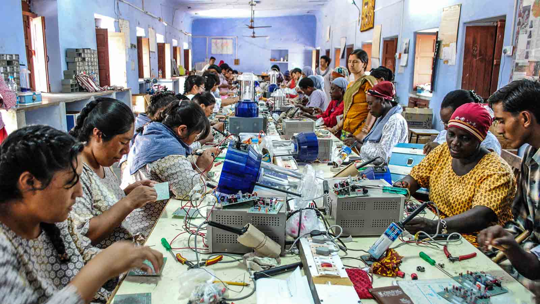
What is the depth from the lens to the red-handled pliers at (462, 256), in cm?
160.0
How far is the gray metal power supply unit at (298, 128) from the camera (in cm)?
384.6
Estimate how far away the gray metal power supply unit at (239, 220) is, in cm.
157.1
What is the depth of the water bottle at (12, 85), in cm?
457.4
